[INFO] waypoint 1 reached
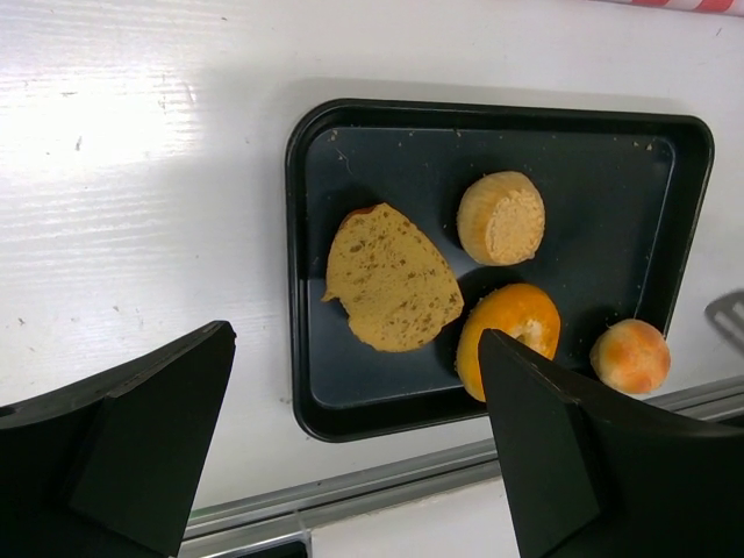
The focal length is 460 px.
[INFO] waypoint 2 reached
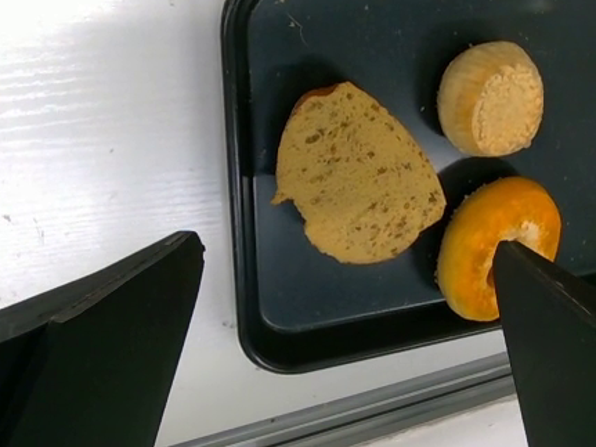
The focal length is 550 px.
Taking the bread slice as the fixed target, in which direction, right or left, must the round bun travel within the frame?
left

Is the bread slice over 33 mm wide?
yes

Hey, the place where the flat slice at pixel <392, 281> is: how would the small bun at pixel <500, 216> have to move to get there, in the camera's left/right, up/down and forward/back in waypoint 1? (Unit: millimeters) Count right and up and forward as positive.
(-71, -42, 6)

